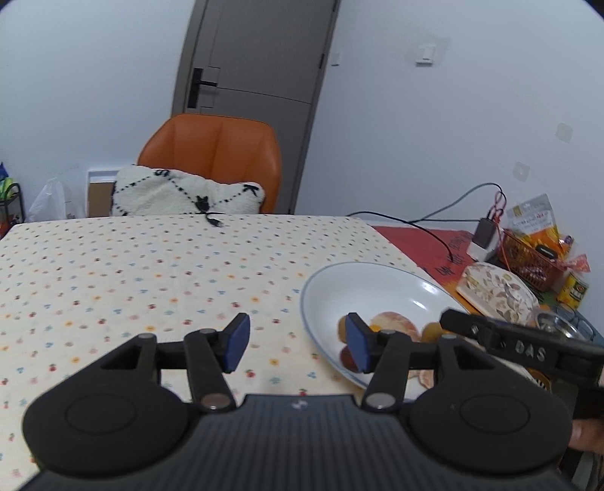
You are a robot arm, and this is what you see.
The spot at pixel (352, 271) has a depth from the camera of 32.6 centimetres.
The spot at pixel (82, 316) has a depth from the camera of 20.8 centimetres.
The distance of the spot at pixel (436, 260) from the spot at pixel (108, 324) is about 53.5 centimetres.
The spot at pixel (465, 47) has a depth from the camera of 68.5 centimetres.
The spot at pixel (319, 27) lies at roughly 133.8 centimetres from the camera.
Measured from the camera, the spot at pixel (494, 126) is 67.5 centimetres away.
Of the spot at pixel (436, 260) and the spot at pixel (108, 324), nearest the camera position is the spot at pixel (108, 324).
